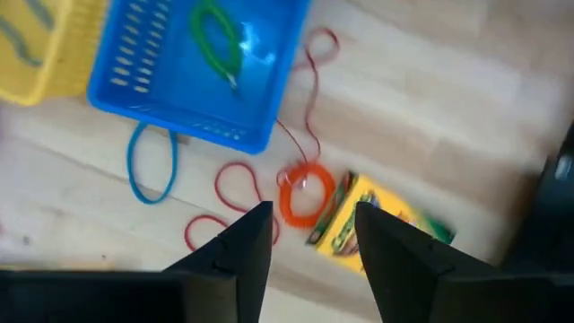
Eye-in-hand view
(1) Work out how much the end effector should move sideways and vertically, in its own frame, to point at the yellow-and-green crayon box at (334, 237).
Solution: right by 0.027 metres / down by 0.084 metres
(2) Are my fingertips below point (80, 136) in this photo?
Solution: yes
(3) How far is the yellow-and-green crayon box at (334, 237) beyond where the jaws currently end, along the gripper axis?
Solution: approximately 0.105 metres
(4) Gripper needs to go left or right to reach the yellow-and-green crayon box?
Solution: right
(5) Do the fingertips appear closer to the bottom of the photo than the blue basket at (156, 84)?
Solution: yes
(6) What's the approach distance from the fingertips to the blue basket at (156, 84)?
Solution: approximately 0.138 metres
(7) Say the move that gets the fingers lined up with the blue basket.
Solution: left by 0.114 metres / up by 0.033 metres
